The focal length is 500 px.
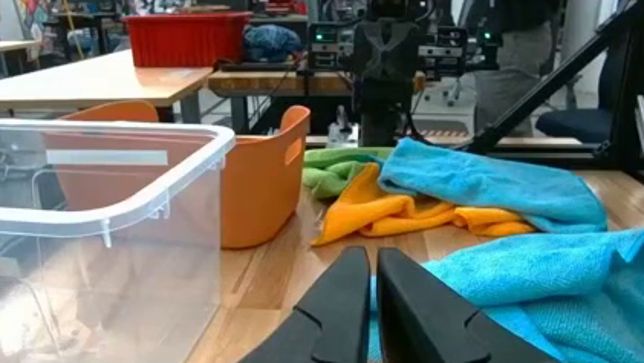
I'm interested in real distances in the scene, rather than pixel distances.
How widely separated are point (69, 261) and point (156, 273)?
0.06 meters

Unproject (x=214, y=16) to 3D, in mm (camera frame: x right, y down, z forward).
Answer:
(-437, -674, 2033)

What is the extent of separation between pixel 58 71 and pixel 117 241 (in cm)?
214.9

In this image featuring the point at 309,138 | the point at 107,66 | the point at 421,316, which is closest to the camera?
the point at 421,316

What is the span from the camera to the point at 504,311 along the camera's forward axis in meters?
0.33

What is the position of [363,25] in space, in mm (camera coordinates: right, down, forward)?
(47, -177, 562)

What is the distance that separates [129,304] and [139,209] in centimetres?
6.9

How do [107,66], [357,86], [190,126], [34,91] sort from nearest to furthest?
[190,126]
[357,86]
[34,91]
[107,66]

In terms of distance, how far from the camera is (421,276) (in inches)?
3.44

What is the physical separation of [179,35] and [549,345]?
6.737 ft

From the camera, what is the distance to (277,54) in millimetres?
2222

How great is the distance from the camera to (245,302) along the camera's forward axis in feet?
1.41

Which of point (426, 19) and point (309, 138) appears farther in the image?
point (309, 138)

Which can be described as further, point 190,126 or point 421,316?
point 190,126

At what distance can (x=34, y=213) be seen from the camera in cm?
24.3

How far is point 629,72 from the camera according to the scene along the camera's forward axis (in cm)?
68.6

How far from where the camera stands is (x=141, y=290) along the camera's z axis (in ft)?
0.96

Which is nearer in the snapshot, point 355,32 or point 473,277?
point 473,277

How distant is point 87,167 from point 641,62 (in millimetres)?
710

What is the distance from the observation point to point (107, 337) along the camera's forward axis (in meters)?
0.28

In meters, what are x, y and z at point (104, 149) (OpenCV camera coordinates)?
(-0.180, -0.027, 0.413)

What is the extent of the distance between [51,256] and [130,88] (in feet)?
4.92

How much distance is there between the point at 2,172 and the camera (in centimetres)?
43.2
